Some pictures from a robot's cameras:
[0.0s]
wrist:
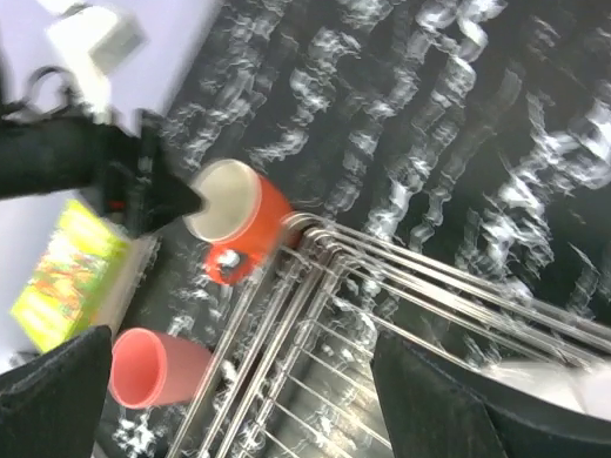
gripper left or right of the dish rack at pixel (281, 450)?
left
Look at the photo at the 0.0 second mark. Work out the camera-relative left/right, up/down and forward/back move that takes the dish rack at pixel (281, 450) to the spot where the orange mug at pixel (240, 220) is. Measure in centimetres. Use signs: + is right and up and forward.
[-4.2, 23.2, -1.2]
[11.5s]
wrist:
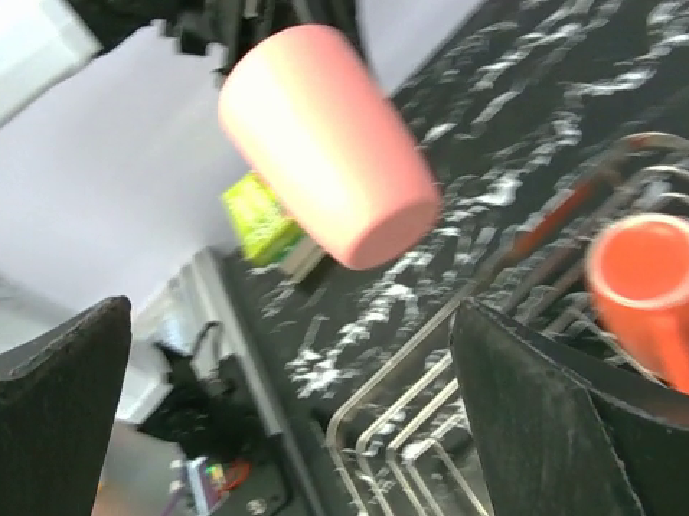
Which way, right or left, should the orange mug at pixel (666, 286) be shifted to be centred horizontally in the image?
left
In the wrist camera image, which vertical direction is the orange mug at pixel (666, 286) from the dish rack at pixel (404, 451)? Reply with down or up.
up
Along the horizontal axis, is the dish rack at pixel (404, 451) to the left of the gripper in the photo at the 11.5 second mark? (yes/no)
no
